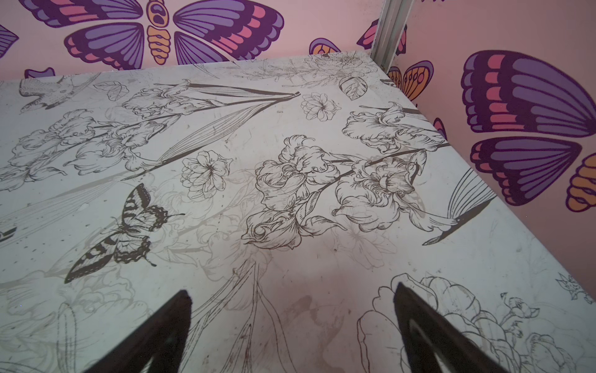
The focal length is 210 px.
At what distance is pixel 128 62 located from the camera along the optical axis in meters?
0.360

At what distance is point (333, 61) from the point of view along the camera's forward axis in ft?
1.264

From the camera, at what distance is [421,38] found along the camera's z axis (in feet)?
1.140

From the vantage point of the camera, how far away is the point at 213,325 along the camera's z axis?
148 millimetres

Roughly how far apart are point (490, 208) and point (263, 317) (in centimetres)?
23.5

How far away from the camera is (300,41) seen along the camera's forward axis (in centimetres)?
39.1

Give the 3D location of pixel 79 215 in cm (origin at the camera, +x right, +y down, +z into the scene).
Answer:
(-19.9, 3.0, 19.6)

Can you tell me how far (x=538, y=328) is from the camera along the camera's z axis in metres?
0.150

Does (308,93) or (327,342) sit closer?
(327,342)

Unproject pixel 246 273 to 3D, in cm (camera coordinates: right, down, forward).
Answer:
(-3.7, 6.9, 16.9)

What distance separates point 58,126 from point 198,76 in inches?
7.50

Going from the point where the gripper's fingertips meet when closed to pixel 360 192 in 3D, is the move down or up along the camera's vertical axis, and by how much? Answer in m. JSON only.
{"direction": "up", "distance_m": 0.040}

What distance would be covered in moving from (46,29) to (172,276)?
0.413m

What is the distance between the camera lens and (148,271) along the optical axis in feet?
0.552

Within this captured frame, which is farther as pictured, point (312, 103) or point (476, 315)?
point (312, 103)

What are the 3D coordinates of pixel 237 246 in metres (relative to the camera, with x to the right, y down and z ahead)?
(-0.048, 0.052, 0.182)

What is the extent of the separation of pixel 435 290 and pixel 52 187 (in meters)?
0.368

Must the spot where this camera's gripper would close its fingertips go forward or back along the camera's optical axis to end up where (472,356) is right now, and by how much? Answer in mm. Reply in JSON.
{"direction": "back", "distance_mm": 35}

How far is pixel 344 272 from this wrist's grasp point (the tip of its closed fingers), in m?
0.090

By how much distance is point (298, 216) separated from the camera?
20.0cm

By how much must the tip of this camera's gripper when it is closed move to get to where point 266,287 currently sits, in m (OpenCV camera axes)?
(-0.019, 0.027, 0.069)

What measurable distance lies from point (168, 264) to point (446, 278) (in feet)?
0.742

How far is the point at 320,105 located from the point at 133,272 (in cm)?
27.7

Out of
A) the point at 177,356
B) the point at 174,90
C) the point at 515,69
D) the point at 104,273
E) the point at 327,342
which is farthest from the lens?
the point at 174,90

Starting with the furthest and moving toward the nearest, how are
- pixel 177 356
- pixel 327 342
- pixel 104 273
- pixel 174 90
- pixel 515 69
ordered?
pixel 174 90 → pixel 515 69 → pixel 104 273 → pixel 327 342 → pixel 177 356

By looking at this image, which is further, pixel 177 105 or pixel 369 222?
pixel 177 105

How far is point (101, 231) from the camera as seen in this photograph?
0.187m
